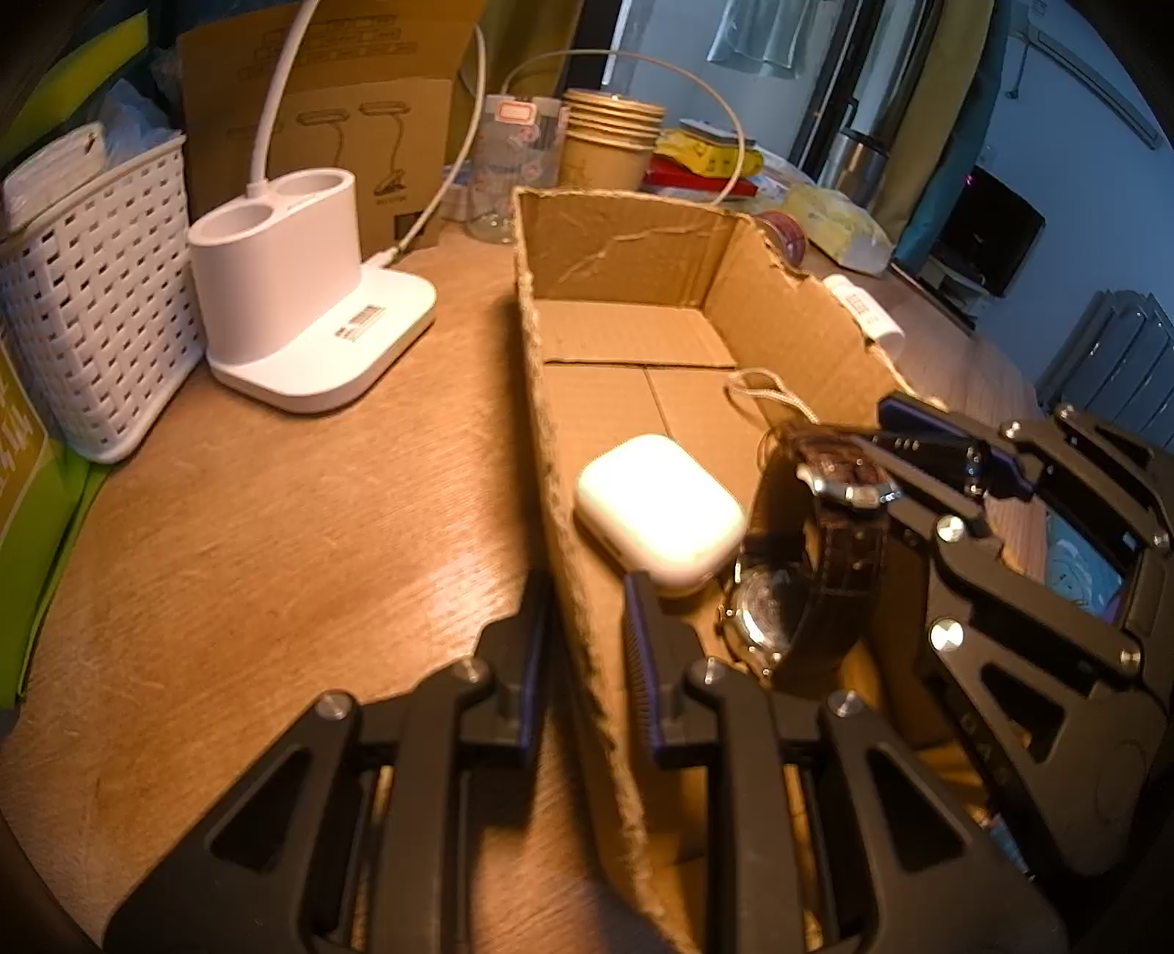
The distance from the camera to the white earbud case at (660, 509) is 132 millimetres.
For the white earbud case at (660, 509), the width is 51 millimetres.
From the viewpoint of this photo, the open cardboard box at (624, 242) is 212 millimetres away.
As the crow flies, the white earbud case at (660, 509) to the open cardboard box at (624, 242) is 153 millimetres.
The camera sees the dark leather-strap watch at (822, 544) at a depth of 91 millimetres.
